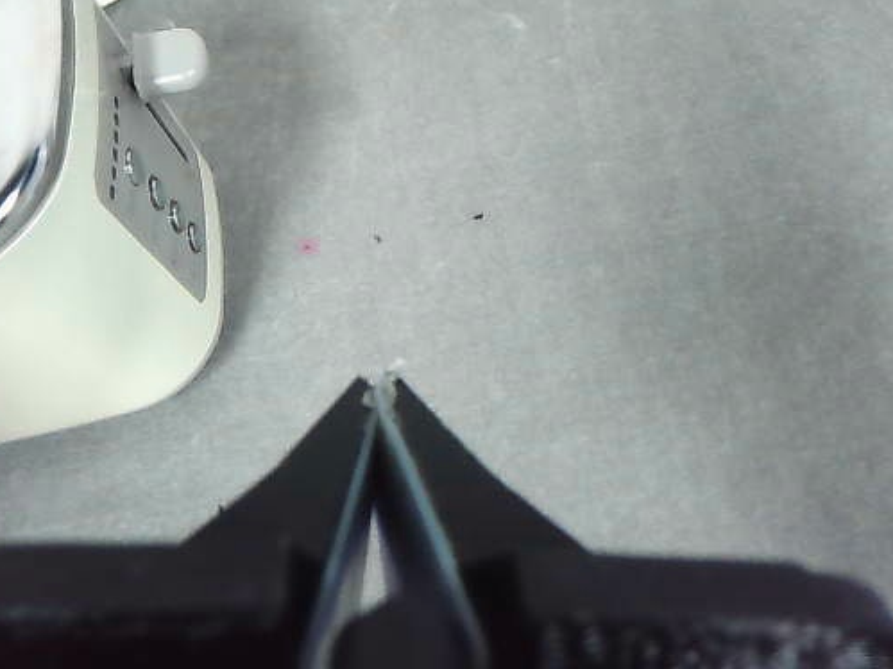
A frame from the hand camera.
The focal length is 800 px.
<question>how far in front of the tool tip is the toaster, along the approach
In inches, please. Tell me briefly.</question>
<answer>Roughly 4.2 inches ahead of the tips.</answer>
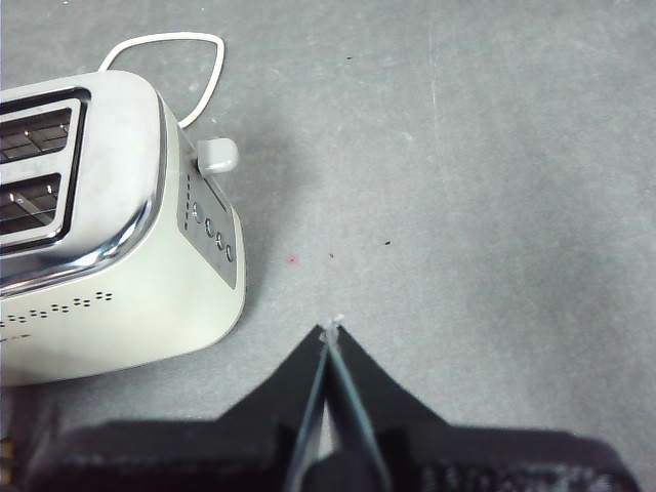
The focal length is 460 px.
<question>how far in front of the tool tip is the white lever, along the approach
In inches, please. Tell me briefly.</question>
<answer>Roughly 8.1 inches ahead of the tips.</answer>
